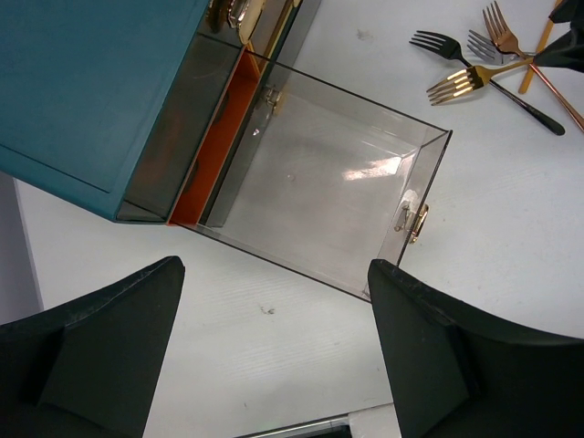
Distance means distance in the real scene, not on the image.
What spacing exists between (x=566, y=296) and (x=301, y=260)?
12.10 inches

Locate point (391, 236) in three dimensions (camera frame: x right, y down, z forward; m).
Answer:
(0.121, 0.014, 0.421)

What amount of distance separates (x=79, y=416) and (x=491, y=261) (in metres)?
0.44

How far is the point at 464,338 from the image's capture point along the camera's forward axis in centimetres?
7.1

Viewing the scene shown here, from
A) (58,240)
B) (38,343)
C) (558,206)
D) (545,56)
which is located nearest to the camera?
(38,343)

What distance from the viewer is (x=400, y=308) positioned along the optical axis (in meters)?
0.11

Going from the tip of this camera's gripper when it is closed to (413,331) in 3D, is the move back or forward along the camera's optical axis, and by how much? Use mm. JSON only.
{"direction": "back", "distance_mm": 51}

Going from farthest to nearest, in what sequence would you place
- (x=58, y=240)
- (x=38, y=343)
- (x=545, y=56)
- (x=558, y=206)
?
(x=58, y=240), (x=558, y=206), (x=545, y=56), (x=38, y=343)

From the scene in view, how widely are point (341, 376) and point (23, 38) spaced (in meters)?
0.42

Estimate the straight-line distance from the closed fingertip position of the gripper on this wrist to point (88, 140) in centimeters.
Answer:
14.7

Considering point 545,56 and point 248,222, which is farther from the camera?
point 248,222

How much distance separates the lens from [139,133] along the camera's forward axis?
21.0 cm

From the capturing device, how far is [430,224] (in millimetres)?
421

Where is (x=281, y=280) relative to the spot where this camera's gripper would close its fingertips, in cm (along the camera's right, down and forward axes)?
(-0.3, 5.1, 28.4)

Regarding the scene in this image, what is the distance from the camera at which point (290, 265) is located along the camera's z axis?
0.43 meters

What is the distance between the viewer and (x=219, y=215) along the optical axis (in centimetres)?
42.8

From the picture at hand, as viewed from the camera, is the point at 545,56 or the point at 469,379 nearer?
the point at 469,379

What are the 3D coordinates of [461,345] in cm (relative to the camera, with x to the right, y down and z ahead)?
(3.5, 2.5, 7.2)

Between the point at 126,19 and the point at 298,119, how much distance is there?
250mm

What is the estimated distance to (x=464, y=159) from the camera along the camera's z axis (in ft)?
1.38

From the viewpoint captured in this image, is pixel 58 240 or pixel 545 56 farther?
pixel 58 240

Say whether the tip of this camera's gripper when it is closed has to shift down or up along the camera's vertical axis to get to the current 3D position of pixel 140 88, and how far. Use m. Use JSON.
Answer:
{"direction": "up", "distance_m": 0.098}

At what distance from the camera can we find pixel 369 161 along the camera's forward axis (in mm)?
430

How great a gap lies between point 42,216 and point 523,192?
602 mm

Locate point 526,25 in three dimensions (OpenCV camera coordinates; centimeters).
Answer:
(28.4, -23.9, 42.2)

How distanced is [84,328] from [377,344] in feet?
1.28

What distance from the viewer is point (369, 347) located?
1.380 ft
